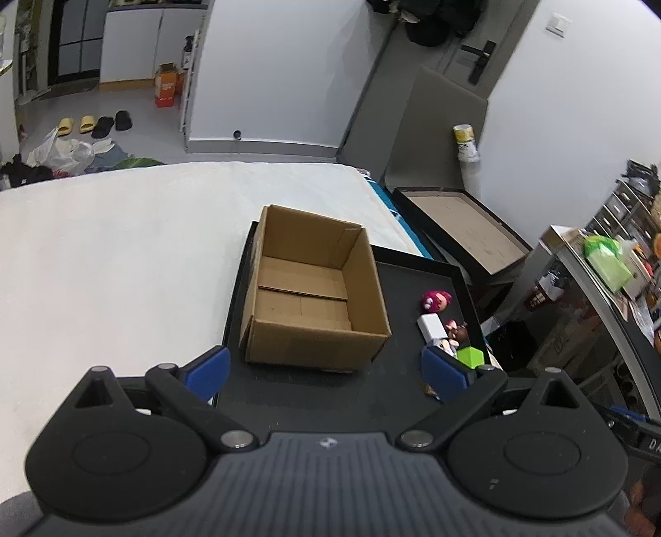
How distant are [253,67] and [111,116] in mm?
1089

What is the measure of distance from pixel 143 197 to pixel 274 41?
1177mm

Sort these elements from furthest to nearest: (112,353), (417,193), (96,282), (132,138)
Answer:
(132,138)
(417,193)
(96,282)
(112,353)

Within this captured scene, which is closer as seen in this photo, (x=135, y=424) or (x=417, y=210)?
(x=135, y=424)

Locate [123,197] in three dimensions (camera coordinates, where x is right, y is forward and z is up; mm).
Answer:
(-388, 481, 150)

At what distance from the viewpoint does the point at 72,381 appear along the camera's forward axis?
10.19 inches

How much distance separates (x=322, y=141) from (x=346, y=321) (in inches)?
62.30

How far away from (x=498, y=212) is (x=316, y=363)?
3.117 feet

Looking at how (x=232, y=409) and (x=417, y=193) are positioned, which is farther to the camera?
(x=417, y=193)

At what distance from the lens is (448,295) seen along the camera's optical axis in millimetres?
530

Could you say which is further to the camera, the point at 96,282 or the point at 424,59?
the point at 424,59

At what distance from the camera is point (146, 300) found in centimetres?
37.3

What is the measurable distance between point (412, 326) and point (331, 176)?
43.1 centimetres

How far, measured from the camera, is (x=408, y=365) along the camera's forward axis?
43.9cm

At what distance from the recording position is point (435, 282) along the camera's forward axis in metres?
0.59

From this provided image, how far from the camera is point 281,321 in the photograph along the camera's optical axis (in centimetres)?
40.7

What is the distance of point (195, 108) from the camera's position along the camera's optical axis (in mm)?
1280

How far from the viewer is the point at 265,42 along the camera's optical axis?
1.14 metres

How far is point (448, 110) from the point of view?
849 millimetres

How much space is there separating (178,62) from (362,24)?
1.55 metres

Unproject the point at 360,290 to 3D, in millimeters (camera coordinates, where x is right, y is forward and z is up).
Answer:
(47, 431, -20)

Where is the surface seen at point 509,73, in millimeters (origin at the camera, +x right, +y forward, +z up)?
(670, 801, 747)

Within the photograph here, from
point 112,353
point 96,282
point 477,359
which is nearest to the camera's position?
point 112,353
